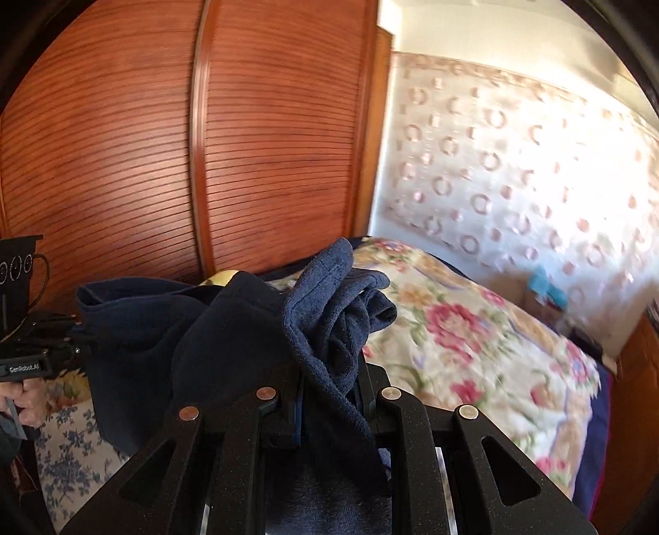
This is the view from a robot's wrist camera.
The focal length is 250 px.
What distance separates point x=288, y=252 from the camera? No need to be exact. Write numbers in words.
forty-six inches

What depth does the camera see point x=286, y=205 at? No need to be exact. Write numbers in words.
forty inches

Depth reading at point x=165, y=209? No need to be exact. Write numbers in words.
twenty-six inches

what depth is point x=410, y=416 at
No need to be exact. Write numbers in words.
three inches

